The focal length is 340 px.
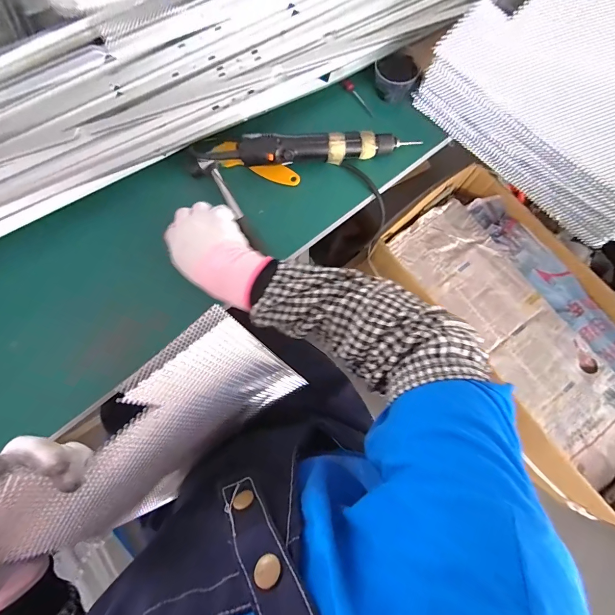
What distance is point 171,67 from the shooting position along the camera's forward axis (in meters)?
0.44

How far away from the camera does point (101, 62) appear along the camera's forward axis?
1.402 ft

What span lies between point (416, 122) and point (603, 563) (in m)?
1.85

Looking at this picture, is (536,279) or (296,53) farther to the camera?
(536,279)

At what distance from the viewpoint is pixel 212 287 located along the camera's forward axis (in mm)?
378

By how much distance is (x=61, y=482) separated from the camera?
23.1 centimetres

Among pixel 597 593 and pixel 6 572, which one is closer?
pixel 6 572

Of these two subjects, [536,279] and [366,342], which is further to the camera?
[536,279]

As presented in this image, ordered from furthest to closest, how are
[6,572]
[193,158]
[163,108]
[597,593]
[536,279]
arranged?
[597,593], [536,279], [193,158], [163,108], [6,572]

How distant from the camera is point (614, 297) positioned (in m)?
0.61

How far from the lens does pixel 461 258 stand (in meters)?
0.64

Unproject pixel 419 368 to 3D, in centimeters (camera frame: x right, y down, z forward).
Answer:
(9.4, 5.1, 28.1)

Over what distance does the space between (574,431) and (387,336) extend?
1.663 feet

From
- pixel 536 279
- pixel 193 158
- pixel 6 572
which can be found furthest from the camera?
pixel 536 279

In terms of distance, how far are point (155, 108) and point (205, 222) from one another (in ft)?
0.56

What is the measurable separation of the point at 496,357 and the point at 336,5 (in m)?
0.61

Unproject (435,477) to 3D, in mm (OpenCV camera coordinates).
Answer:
(71, 94, 187)

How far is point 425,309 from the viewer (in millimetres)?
320

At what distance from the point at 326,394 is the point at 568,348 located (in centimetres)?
45.8

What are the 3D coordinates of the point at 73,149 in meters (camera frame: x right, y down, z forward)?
(-0.293, -0.199, 0.423)

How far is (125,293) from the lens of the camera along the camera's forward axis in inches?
22.40

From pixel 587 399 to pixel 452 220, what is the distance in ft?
1.30

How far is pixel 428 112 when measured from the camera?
0.50 meters
